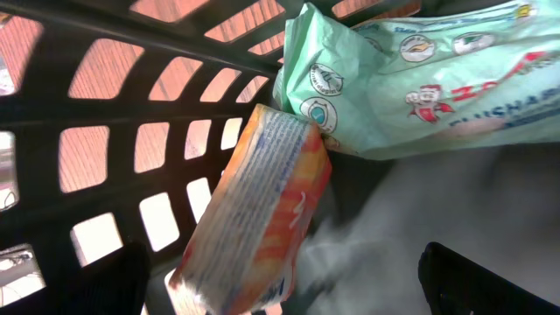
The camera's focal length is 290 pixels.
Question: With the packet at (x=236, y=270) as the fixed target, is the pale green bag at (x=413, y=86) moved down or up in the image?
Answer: down

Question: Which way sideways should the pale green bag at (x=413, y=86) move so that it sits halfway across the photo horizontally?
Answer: left

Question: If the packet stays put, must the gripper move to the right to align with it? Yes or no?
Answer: No

